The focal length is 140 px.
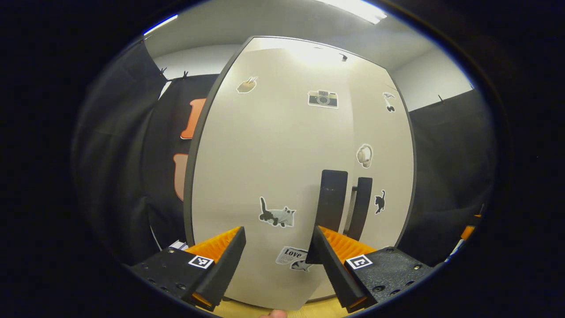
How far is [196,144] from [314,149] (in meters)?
0.201

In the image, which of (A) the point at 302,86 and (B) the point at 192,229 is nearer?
(B) the point at 192,229

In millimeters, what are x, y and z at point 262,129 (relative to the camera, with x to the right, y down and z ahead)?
(-30, -59, 224)

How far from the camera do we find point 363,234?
21.3 centimetres

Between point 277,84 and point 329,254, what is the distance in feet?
1.009

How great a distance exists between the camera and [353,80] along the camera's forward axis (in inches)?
10.86

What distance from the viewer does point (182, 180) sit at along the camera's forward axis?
610mm

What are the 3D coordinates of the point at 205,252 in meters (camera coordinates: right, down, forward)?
(-0.061, 0.083, 0.077)

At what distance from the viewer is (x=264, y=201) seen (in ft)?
0.667

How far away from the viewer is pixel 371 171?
0.234 metres

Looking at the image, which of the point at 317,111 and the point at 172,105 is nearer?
the point at 317,111

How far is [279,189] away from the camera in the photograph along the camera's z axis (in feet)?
0.684

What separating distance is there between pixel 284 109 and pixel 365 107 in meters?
0.194

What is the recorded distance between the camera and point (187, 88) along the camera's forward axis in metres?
0.667

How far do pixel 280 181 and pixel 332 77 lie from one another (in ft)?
0.955

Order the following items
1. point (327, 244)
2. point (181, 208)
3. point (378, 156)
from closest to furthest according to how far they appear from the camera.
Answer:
point (327, 244)
point (378, 156)
point (181, 208)

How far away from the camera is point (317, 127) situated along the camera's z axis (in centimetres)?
23.2

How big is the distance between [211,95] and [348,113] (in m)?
0.274

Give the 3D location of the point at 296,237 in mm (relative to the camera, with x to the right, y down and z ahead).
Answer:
(24, 139, 195)

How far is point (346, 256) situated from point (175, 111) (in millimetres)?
990

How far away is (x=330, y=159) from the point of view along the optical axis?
22.4 cm

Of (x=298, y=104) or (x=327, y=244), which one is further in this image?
(x=298, y=104)

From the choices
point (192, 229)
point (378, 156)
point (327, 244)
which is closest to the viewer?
point (327, 244)
